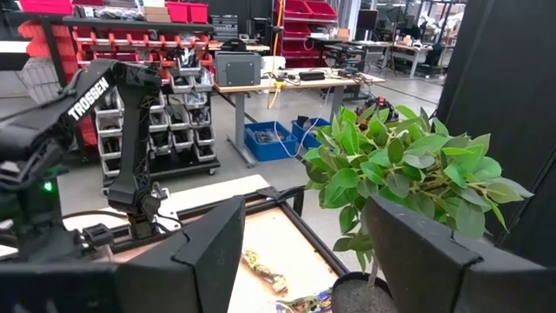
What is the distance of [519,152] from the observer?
67.75 inches

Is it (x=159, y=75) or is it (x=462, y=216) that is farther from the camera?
(x=159, y=75)

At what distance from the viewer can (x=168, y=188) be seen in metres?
2.241

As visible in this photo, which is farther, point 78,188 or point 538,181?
point 78,188

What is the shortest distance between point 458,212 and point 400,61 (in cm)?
731.7

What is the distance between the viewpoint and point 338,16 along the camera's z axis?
535.6 centimetres

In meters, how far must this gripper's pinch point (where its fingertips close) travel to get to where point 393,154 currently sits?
0.203

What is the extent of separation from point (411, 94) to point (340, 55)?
2.154 meters

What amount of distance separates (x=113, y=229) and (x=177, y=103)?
5.677ft

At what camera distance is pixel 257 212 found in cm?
80.3

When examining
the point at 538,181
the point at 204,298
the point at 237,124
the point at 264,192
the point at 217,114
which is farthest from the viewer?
the point at 217,114

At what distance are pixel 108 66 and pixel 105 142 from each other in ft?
6.153

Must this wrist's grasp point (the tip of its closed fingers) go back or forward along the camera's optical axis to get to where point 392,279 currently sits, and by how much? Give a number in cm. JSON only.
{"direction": "back", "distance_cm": 2.3}

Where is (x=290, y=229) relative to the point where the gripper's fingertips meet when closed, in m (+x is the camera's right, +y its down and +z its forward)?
(0.020, 0.173, 0.636)

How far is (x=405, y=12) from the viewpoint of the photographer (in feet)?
18.506

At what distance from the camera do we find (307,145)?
9.992 feet

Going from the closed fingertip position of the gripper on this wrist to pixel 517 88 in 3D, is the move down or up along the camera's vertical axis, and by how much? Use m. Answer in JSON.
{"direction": "up", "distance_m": 0.451}

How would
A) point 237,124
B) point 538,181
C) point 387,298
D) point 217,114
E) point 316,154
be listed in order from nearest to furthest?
1. point 316,154
2. point 387,298
3. point 538,181
4. point 237,124
5. point 217,114

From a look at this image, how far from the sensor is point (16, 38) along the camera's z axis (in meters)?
3.836

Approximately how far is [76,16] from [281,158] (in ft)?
6.287

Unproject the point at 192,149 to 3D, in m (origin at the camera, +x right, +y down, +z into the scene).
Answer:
(-0.739, -0.068, 2.391)

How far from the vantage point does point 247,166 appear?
264.5 cm

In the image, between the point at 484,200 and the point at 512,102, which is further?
the point at 512,102

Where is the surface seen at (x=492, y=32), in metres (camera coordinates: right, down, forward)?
(1.444, -0.849, 1.878)

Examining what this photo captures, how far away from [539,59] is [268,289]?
2.007 meters

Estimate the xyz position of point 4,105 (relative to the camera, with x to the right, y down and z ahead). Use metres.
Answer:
(-3.389, -0.646, 3.429)

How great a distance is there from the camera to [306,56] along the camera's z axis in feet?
16.777
